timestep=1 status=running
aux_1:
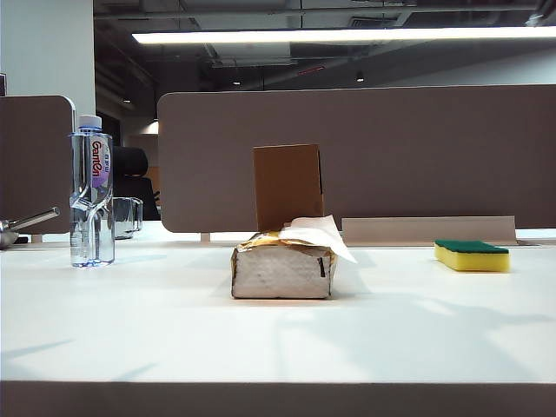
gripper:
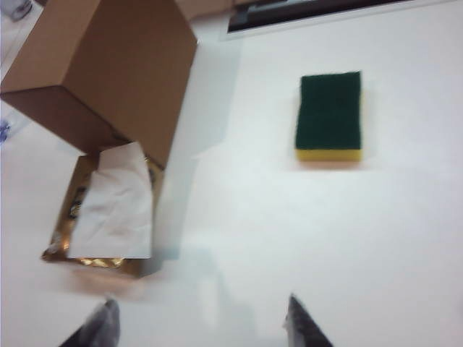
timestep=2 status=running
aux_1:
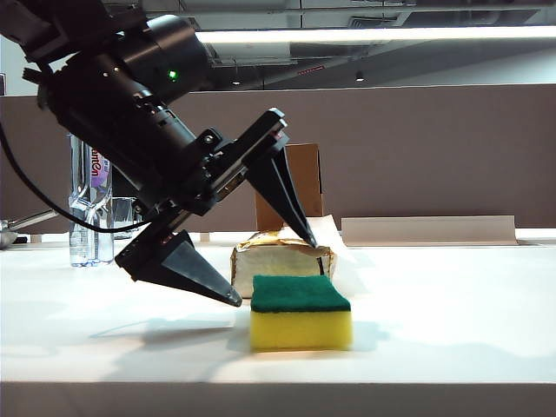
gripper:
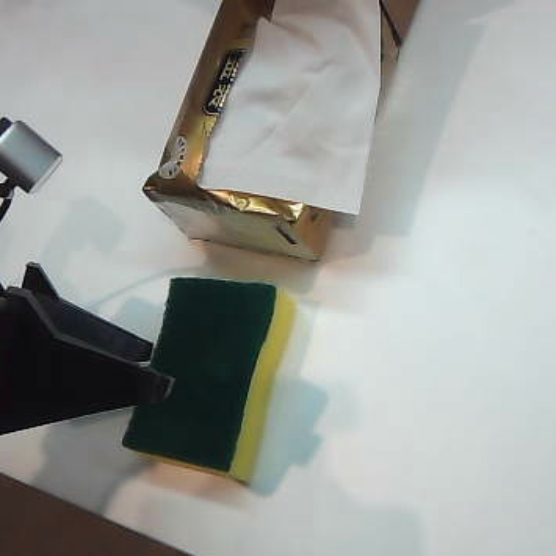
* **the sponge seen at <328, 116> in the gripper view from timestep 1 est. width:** 0.066 m
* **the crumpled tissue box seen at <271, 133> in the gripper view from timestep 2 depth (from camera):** 0.371 m
